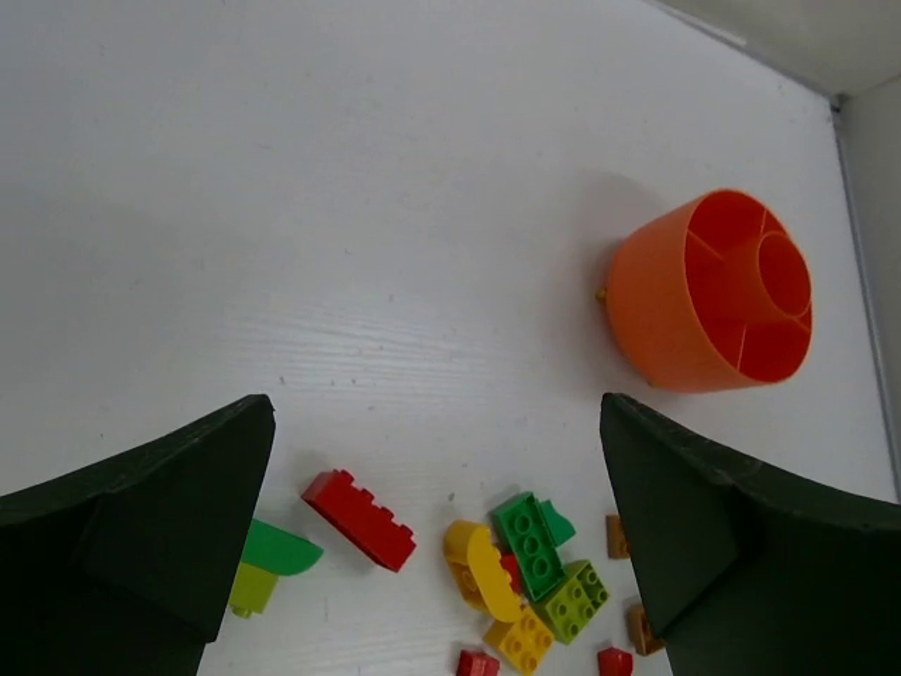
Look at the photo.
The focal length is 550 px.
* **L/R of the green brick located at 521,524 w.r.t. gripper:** right
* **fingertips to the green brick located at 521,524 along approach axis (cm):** 5.8
